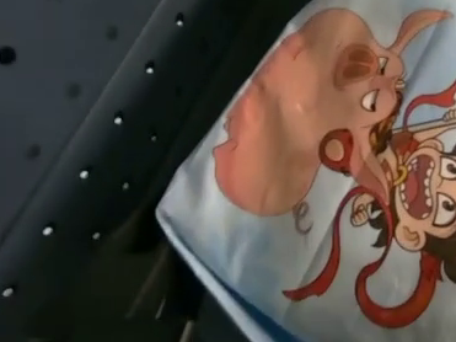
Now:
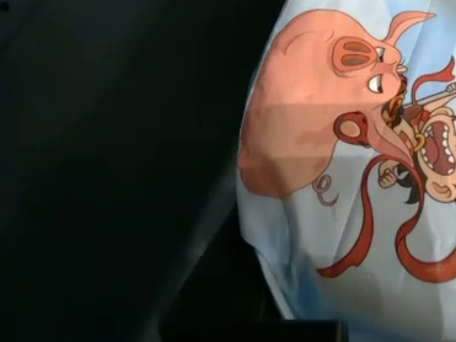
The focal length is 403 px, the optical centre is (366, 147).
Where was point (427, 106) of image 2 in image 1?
moved
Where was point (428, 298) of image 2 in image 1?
moved
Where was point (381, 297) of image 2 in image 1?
moved
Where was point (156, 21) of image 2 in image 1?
hidden
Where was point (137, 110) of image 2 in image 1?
hidden
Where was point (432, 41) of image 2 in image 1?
moved
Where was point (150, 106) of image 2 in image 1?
hidden
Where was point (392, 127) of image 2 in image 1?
moved
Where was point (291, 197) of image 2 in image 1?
moved
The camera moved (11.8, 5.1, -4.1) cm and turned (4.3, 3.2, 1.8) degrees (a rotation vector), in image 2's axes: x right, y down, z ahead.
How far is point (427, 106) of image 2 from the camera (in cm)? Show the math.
Match in image 1: it moved, so can't triangulate
Depth: about 9.1 cm
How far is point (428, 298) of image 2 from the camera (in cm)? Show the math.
Match in image 1: it moved, so can't triangulate
Depth: about 7.8 cm
